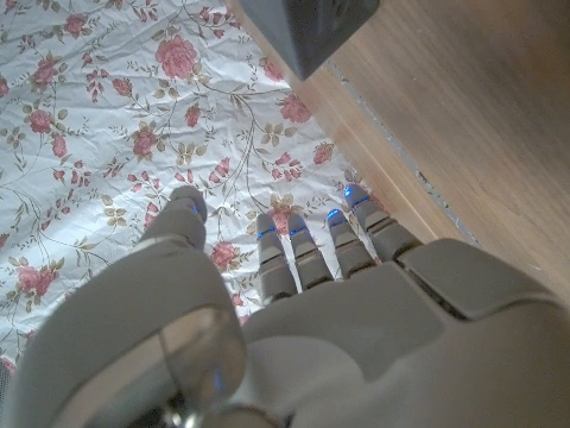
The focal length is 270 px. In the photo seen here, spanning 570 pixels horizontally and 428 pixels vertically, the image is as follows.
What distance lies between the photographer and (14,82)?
0.66m

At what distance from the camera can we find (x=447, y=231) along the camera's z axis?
0.27 metres

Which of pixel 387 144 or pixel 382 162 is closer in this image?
pixel 387 144

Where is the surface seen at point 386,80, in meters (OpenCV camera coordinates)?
(0.071, -0.085, 0.178)

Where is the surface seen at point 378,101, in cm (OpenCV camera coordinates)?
(7.7, -8.4, 21.1)

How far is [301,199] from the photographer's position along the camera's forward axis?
50.3 cm

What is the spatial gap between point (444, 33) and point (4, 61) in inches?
36.10

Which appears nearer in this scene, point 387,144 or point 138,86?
point 387,144

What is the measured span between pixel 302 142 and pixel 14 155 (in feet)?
2.06

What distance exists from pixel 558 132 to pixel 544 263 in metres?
0.10

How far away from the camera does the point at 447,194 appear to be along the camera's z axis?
0.21 m

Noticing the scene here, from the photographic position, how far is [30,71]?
65.2 centimetres

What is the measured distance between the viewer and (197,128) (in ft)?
1.84

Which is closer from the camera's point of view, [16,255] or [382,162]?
[382,162]

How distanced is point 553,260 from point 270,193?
0.42m

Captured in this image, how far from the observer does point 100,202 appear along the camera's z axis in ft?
1.96

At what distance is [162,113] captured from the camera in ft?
1.94
